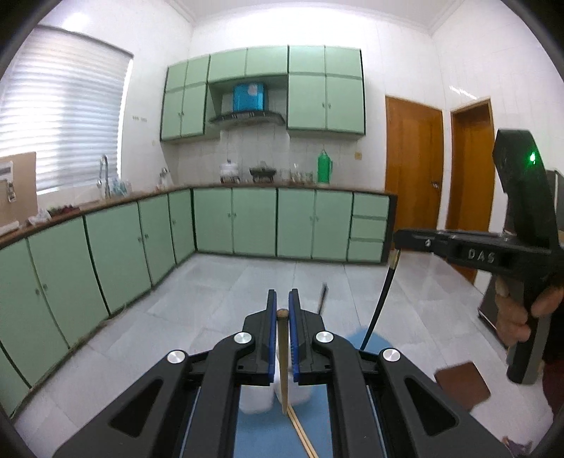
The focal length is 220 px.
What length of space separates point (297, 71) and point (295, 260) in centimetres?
197.1

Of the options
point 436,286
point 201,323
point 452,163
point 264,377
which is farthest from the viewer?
point 452,163

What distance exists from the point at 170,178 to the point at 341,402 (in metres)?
2.757

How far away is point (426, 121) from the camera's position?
6.391 feet

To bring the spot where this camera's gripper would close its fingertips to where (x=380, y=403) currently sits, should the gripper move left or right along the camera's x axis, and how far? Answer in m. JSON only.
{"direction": "right", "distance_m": 0.034}

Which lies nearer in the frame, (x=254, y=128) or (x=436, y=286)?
(x=436, y=286)

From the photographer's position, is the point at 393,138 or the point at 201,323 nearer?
the point at 201,323

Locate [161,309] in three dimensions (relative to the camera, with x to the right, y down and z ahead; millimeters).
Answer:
(-842, 495, 1298)

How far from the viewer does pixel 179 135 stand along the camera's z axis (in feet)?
6.622

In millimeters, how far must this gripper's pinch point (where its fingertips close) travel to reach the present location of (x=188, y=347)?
1161

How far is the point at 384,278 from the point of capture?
1.821 m

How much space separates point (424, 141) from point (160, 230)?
120.05 inches

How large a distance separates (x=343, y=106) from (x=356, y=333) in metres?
1.994

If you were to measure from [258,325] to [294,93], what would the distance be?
87.27 inches

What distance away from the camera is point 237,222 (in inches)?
84.73

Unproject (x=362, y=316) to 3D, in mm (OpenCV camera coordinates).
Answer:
(554, 523, 1331)

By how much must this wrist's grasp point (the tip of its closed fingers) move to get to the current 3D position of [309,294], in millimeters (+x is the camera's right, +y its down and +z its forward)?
(214, 388, 1484)

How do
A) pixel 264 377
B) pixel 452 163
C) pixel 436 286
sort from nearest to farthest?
pixel 264 377 → pixel 436 286 → pixel 452 163

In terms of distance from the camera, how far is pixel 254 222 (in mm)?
2128

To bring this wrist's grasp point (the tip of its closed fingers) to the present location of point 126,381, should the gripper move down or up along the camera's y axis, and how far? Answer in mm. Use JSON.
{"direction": "down", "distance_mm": 660}

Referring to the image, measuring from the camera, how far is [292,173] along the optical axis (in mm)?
2057

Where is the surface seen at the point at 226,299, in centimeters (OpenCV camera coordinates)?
(-40.7, 44.1, 151.1)

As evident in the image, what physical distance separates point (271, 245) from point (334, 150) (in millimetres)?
1287

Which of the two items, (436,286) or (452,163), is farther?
(452,163)

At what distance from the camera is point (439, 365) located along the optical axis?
0.807 metres

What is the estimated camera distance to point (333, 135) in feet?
6.585

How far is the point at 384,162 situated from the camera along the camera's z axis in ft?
7.280
